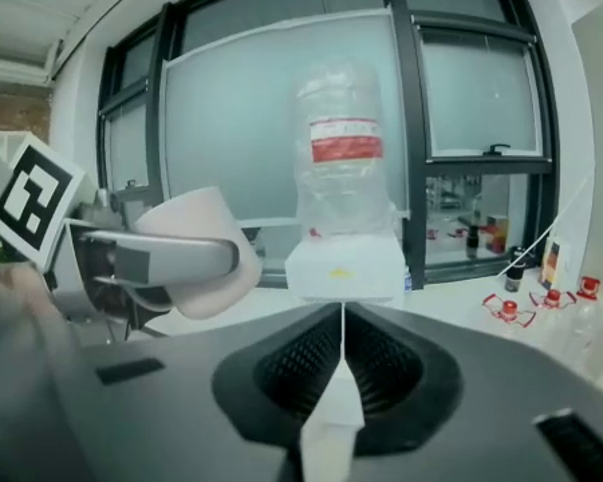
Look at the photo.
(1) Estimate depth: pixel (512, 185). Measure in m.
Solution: 0.812 metres
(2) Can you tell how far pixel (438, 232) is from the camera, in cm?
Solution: 111.0 centimetres
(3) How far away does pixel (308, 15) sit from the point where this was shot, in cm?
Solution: 73.8 centimetres
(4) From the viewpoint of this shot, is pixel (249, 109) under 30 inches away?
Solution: No
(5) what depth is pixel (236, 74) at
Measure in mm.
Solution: 952 millimetres
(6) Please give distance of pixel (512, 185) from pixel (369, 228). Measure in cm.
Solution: 118.5 centimetres
